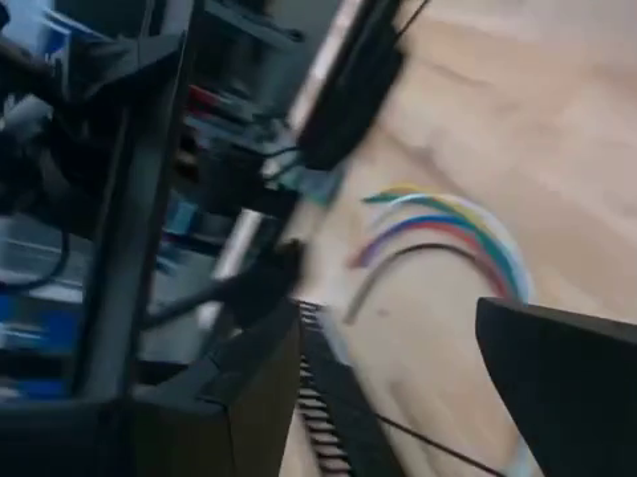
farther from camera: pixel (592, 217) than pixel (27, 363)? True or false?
false
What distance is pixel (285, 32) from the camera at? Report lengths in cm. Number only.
255.6
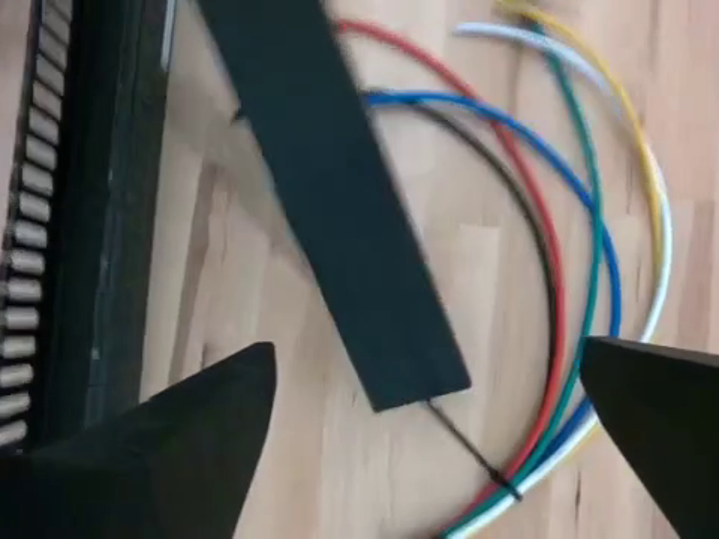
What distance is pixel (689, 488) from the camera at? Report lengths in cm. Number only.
7.9
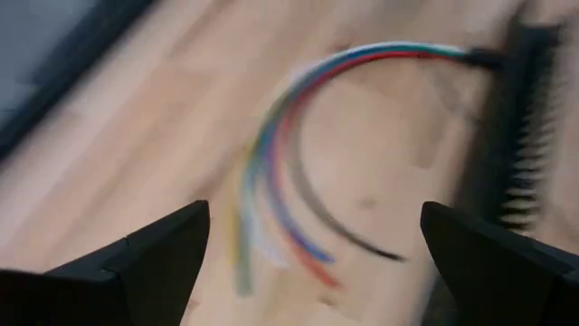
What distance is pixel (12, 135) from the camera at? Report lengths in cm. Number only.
27.6
